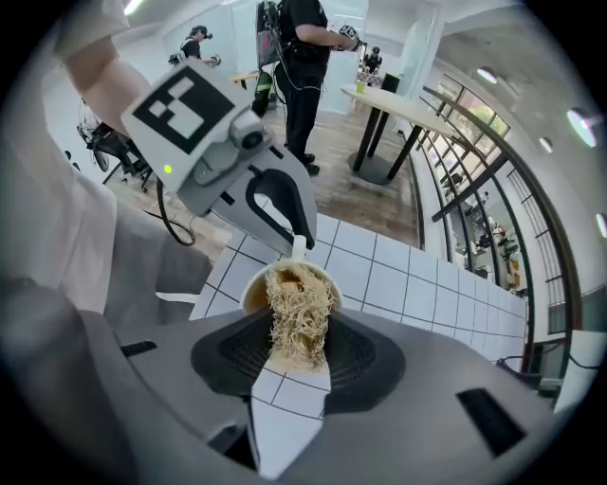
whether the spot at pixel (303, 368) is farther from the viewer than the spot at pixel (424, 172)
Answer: No
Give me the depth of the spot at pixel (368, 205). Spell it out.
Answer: One hundred twelve centimetres
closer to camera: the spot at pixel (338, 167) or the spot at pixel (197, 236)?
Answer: The spot at pixel (197, 236)
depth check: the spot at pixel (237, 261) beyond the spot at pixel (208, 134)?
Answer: Yes
